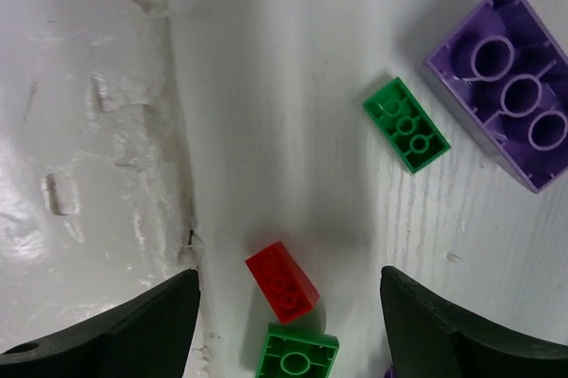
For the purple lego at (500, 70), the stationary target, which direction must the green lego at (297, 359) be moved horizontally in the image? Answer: Right.
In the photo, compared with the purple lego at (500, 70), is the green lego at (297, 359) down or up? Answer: Down.
